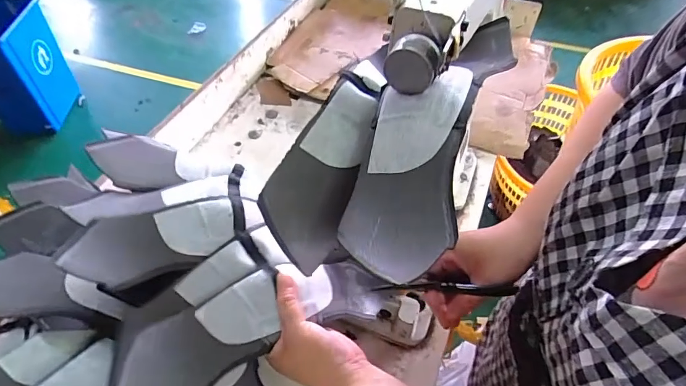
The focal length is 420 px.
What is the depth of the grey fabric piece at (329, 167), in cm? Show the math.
Edge pixels: (364, 60), (308, 276)
Physical size ≈ 17.9 cm
Size in pixels = √((364 - 308)² + (276 - 60)²) = 223 px
Distance from the camera = focal length · physical size / size in pixels = 420 · 17.9 / 223 = 33.7 cm
